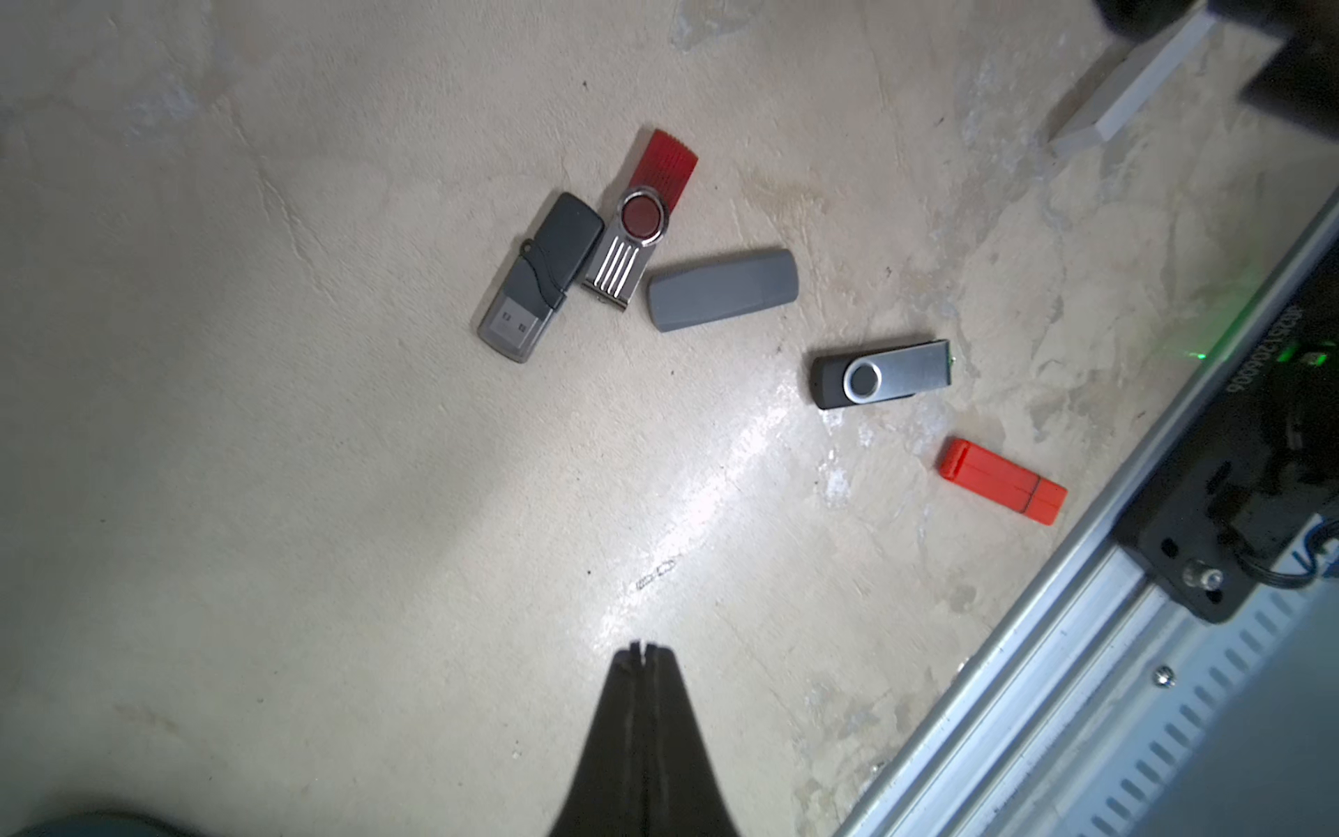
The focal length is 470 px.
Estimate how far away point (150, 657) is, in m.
0.156
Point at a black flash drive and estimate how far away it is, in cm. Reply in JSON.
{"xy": [532, 294], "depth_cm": 15.2}
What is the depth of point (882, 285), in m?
0.177
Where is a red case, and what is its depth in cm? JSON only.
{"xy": [973, 469], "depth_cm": 18.9}
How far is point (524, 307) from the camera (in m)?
0.152
